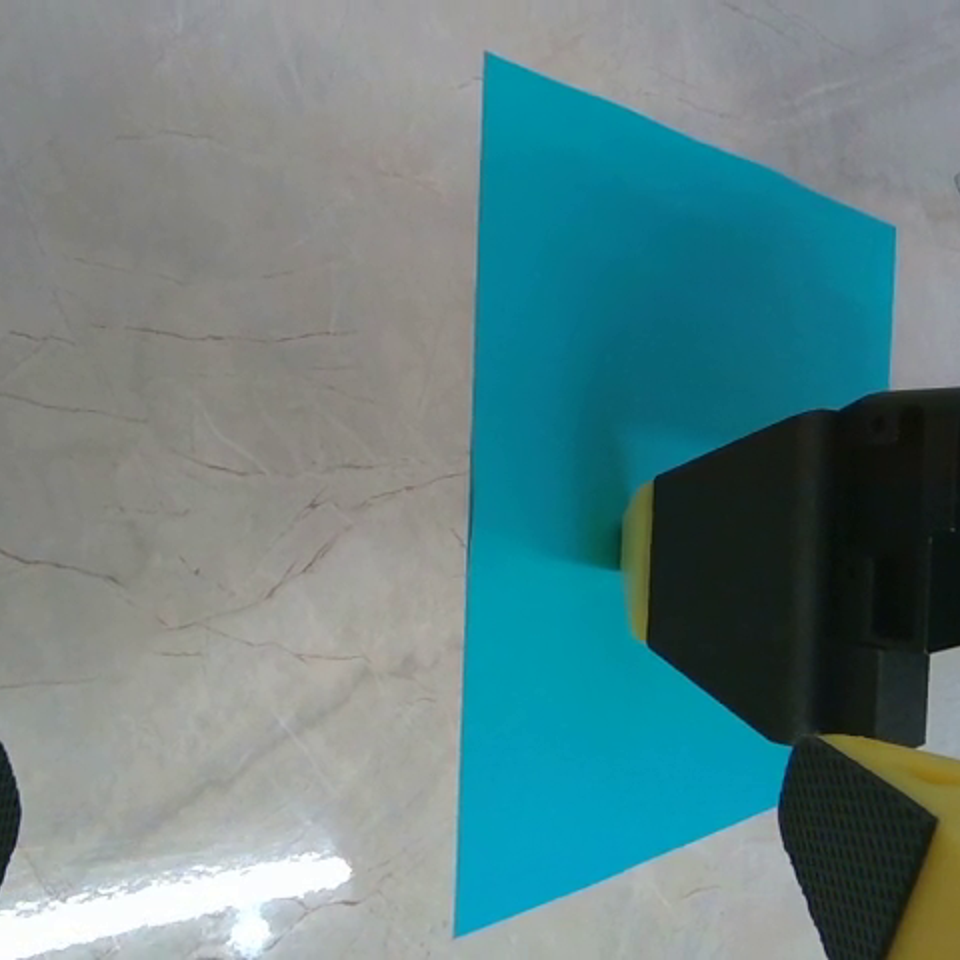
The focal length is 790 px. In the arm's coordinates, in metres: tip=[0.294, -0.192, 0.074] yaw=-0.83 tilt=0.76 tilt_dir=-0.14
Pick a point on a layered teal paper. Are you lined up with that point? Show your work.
Layered teal paper: pixel (677, 299)
Going straight down, the gripper lands at: (201, 682)
Gap right in the picture ≈ 0.132 m
Gap up in the picture ≈ 0.084 m
Picture right, in the arm's axes = (cos(yaw), sin(yaw)) = (cos(-0.83), sin(-0.83)) = (0.675, -0.738)
Picture up, in the arm's axes = (-sin(yaw), cos(yaw)) = (0.738, 0.675)
Move = gap right · picture right + gap up · picture up = 0.132 · (0.675, -0.738) + 0.084 · (0.738, 0.675) = (0.151, -0.041) m
Goal = tip + move = (0.294, -0.192) + (0.151, -0.041) = (0.445, -0.233) m
Distance to move = √(0.151² + (-0.041)²) = 0.156 m
Lined up (within 0.02 m)? 0.156 ≥ 0.02, so no
